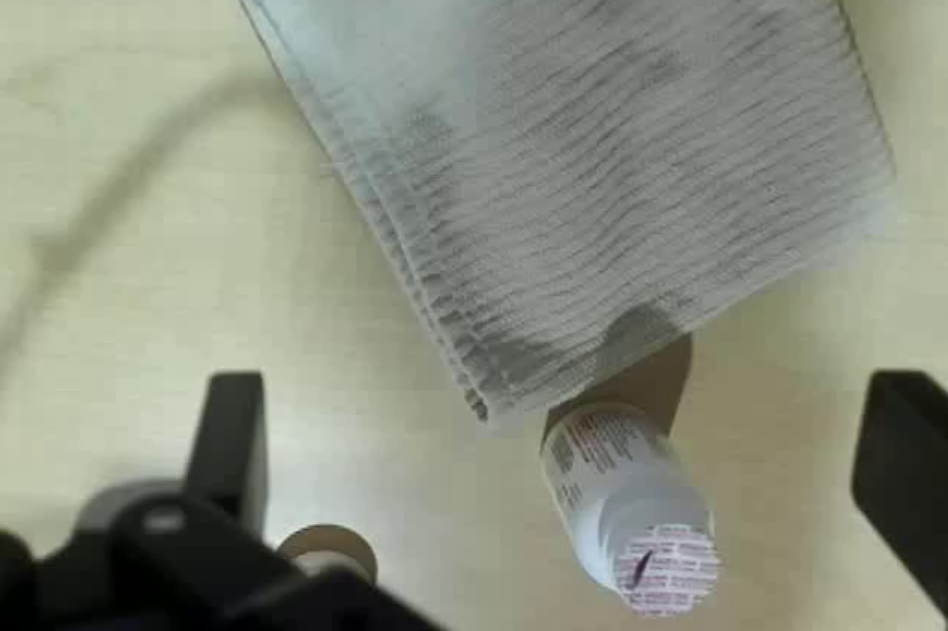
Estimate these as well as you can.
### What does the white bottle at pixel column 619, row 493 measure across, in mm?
about 49 millimetres

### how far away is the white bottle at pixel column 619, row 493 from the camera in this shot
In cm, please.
about 38.0 centimetres

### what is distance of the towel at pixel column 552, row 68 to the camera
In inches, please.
about 15.1 inches

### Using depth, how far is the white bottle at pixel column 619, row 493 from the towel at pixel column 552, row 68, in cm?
about 15.0 centimetres

